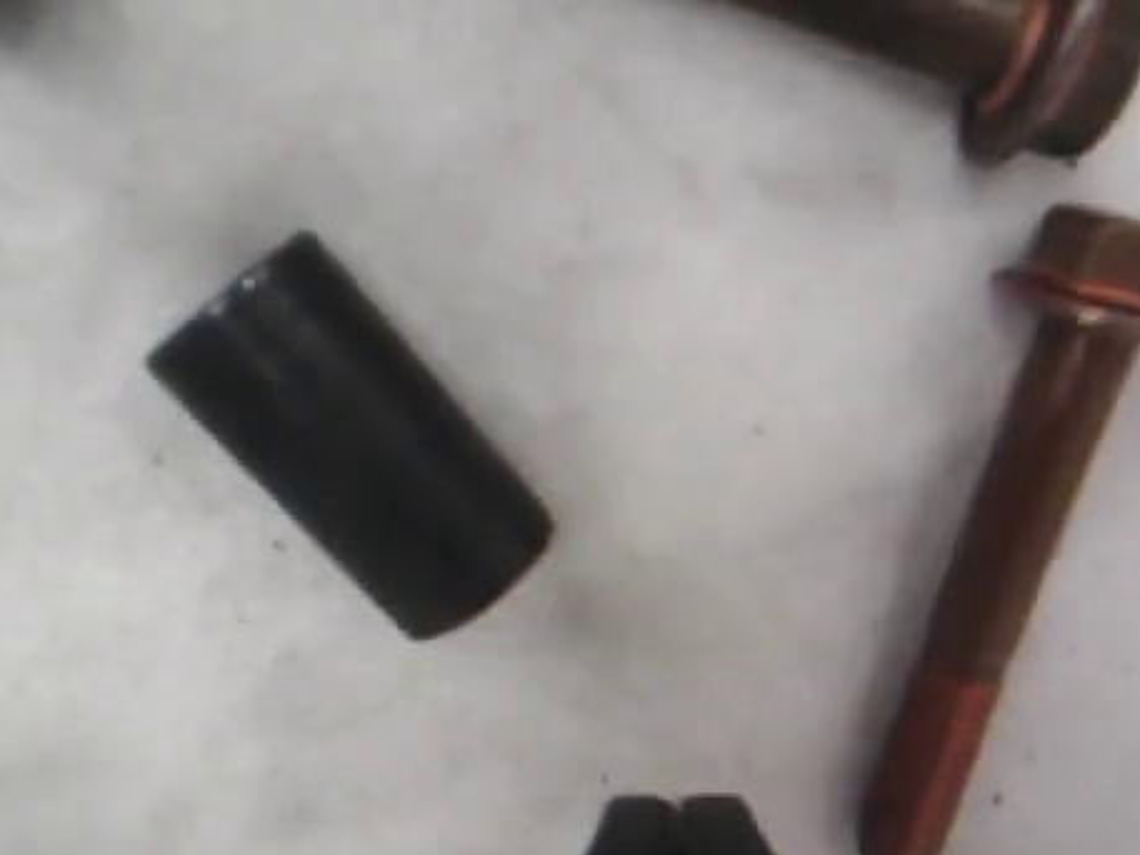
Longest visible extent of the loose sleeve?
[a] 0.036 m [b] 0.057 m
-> [a] 0.036 m
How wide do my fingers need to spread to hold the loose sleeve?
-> 0.018 m
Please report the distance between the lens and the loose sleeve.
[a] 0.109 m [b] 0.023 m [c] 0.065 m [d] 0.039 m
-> [a] 0.109 m
